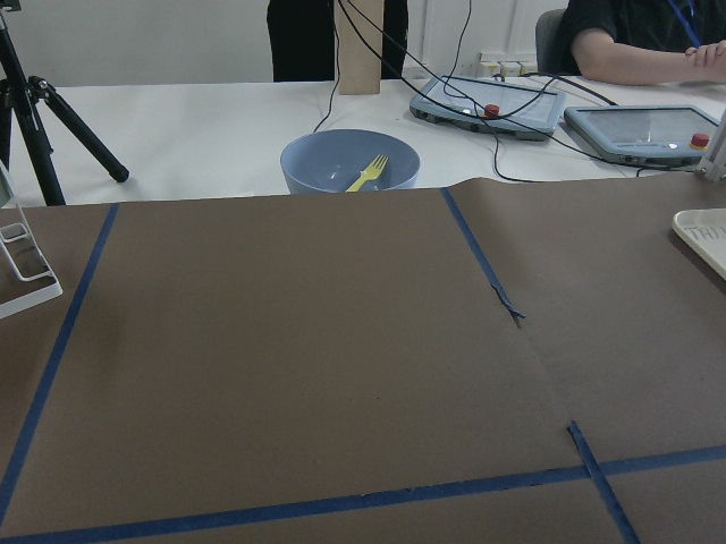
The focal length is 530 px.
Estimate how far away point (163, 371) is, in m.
0.429
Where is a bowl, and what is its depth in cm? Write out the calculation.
Location: (323, 161)
Edges: (280, 162), (419, 158)
Size in the image = √((419 - 280)² + (162 - 158)²) = 139 px
True size ≈ 19.5 cm
Distance from the camera = focal length · true size / size in the image = 530 · 19.5 / 139 = 74.4 cm
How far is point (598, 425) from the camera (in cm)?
40.5
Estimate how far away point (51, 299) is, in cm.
48.7
